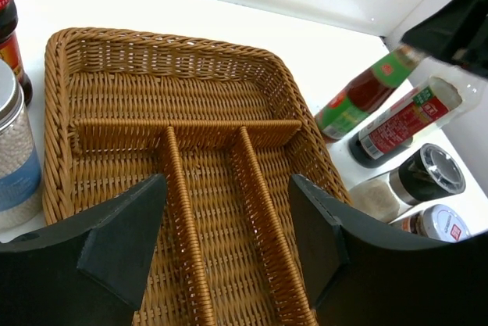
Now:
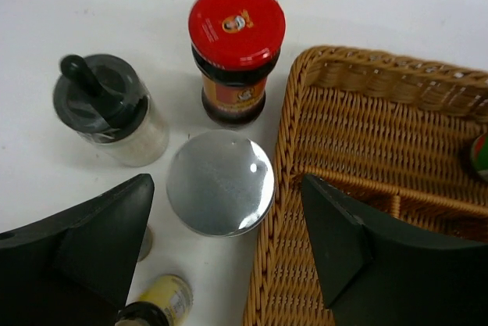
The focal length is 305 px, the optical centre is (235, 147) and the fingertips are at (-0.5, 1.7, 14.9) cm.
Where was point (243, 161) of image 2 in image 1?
out of view
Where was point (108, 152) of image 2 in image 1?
out of view
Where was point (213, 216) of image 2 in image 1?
out of view
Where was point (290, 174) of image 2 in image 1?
[68, 132]
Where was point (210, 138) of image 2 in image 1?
out of view
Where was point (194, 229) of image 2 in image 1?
out of view
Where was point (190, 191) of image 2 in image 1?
out of view
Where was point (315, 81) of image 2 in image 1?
[82, 67]
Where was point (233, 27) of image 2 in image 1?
out of view
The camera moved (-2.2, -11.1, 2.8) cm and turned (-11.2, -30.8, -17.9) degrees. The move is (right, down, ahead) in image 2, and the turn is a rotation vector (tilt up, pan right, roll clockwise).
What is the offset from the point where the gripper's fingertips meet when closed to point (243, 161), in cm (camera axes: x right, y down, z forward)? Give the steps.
Match in image 1: out of view, so can't triangulate
Depth by eye ≈ 16.3 cm
Right of the camera = (x - centre x) × depth / focal length = (243 - 235) × 16.3 / 305 = 0.4 cm
Down from the camera = (y - centre y) × depth / focal length = (161 - 147) × 16.3 / 305 = 0.7 cm
From the fingertips = (right, down, depth) - fingertips = (0.4, 0.7, 16.3) - (-0.5, 1.7, 14.9) = (0.9, -1.0, 1.4) cm
Between the fingers? no
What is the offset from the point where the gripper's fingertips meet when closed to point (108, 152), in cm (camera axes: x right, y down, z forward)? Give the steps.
Match in image 1: out of view, so can't triangulate
Depth by eye ≈ 25.6 cm
Right of the camera = (x - centre x) × depth / focal length = (108 - 235) × 25.6 / 305 = -10.7 cm
Down from the camera = (y - centre y) × depth / focal length = (152 - 147) × 25.6 / 305 = 0.4 cm
From the fingertips = (right, down, depth) - fingertips = (-10.7, 0.4, 25.6) - (-0.5, 1.7, 14.9) = (-10.2, -1.3, 10.7) cm
Between the fingers? no
